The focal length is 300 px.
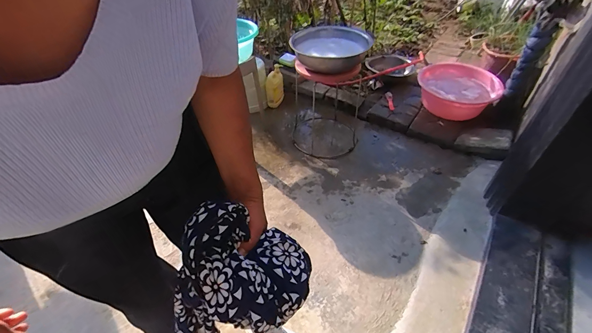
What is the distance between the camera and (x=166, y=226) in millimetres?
688

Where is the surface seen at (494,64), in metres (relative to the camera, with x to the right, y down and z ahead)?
(1.239, -0.639, 1.864)

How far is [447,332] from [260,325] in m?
0.808

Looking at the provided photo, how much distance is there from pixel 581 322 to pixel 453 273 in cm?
40.8

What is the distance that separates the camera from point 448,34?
8.058ft

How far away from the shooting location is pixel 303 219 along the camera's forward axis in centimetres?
127.1

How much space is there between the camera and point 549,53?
1.546m

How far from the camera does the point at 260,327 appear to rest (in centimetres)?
37.6

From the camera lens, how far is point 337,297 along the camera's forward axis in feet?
3.372

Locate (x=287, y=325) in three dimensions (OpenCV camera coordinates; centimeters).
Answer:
(-2.8, 51.4, 96.5)

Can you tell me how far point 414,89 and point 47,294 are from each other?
1.971 metres

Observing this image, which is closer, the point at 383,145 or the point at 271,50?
the point at 383,145

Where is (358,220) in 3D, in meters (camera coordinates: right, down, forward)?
(0.260, 0.225, 1.237)

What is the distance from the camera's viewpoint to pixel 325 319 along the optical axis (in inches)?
38.48

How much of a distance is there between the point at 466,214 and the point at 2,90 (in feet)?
4.682

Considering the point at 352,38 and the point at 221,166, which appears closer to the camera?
the point at 221,166

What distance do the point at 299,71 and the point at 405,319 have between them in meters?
1.073

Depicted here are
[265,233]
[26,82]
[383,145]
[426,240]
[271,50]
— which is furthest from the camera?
[271,50]

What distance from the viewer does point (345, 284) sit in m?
1.061

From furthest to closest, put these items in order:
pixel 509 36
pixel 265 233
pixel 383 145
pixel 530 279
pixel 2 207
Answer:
pixel 509 36 > pixel 383 145 > pixel 530 279 > pixel 265 233 > pixel 2 207

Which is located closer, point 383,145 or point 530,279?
point 530,279

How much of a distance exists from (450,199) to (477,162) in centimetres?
31.2

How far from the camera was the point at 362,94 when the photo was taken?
1.887m
